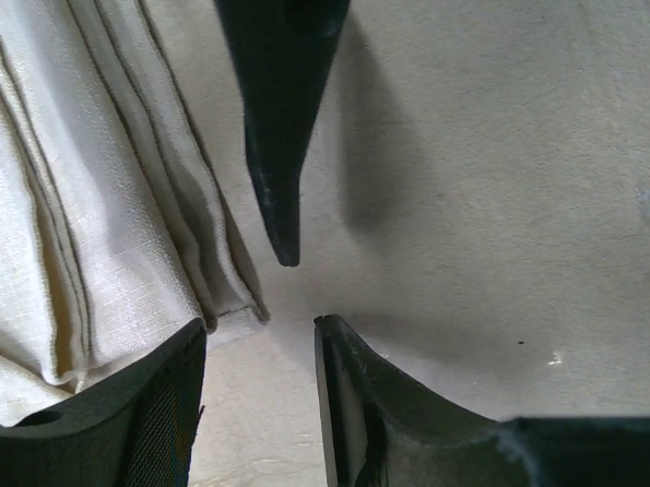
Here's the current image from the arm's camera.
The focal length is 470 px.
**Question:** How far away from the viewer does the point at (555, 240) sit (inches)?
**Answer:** about 5.1 inches

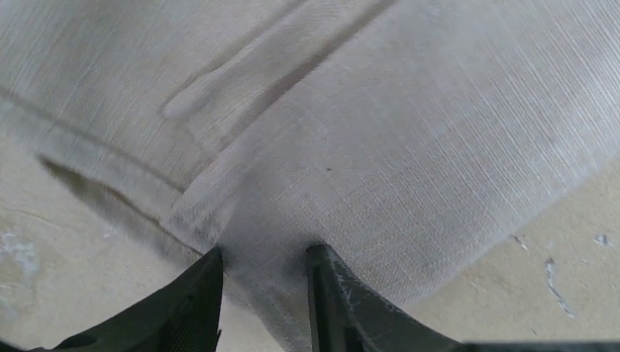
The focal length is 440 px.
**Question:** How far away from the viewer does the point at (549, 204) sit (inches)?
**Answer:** about 6.0 inches

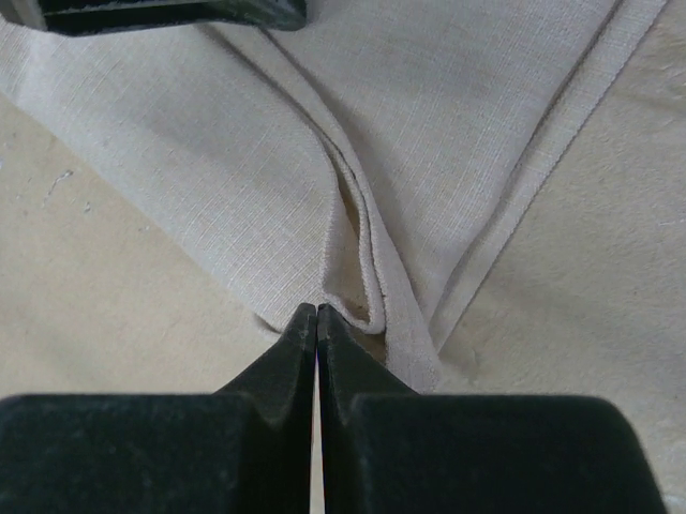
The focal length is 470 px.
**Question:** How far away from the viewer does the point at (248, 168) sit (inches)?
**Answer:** about 7.0 inches

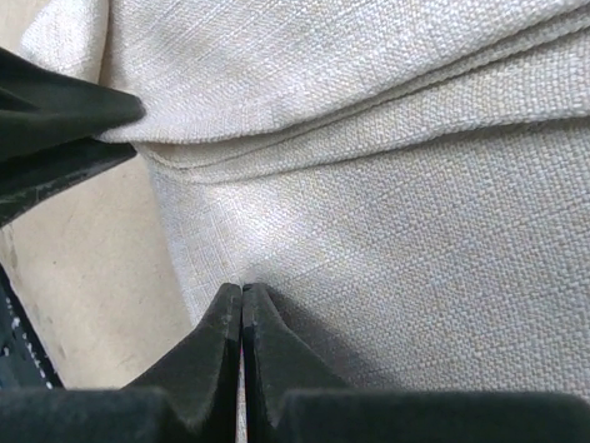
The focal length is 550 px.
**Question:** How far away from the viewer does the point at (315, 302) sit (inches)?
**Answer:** about 5.3 inches

